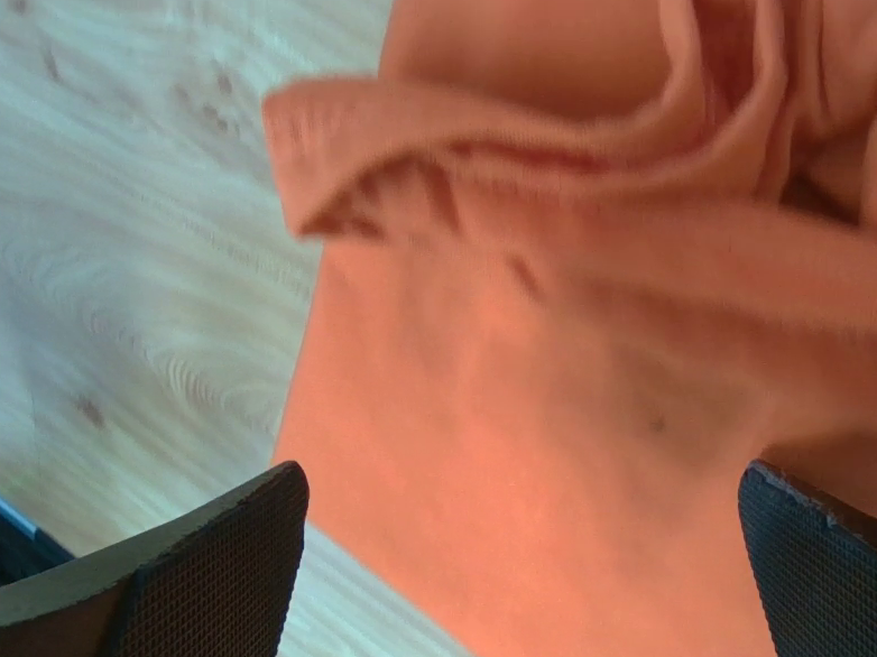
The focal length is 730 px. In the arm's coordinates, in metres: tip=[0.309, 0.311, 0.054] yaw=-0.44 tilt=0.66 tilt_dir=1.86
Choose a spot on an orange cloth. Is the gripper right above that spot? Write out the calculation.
Orange cloth: at (601, 329)
Spot straight below the gripper: (575, 421)
Gap right in the picture: about 0.009 m
Gap up in the picture: about 0.026 m
Picture right, in the arm's axes = (cos(yaw), sin(yaw)) = (cos(-0.44), sin(-0.44)) = (0.905, -0.426)
Picture up, in the arm's axes = (-sin(yaw), cos(yaw)) = (0.426, 0.905)
Move = gap right * picture right + gap up * picture up = 0.009 * (0.905, -0.426) + 0.026 * (0.426, 0.905) = (0.019, 0.020) m
New position = tip + move = (0.309, 0.311) + (0.019, 0.020) = (0.328, 0.331) m
Length of the move = sqrt(0.019^2 + 0.020^2) = 0.028 m
Lined up (within 0.02 m)? 0.028 >= 0.02, so no
